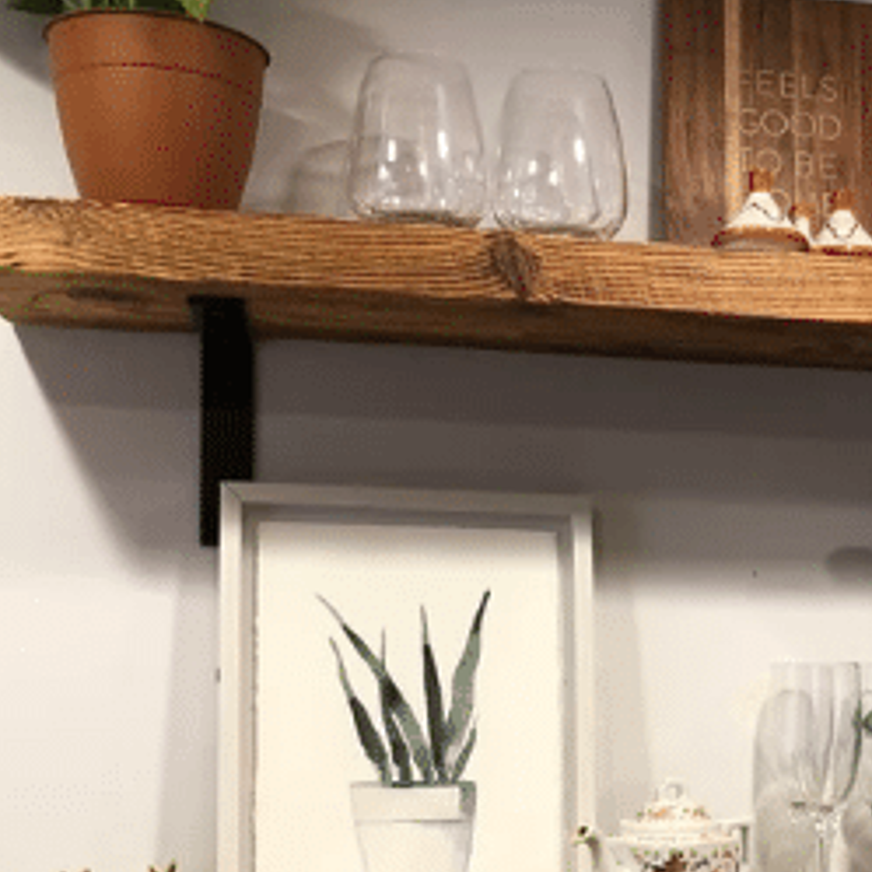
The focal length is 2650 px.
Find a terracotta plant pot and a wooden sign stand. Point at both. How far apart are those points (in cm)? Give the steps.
Terracotta plant pot: pixel (155, 106), depth ~ 186.0 cm
Wooden sign stand: pixel (782, 110), depth ~ 210.6 cm
Difference in the image plane ~ 44.1 cm
Depth difference = 210.6 - 186.0 = 24.6 cm
Distance = sqrt(difference in the image plane**2 + depth difference**2) = sqrt(44.1**2 + 24.6**2) = 50.5 cm
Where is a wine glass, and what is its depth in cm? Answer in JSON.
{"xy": [824, 779], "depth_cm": 203.1}
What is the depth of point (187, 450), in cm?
203.4
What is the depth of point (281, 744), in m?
2.00
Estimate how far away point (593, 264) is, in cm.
190.1
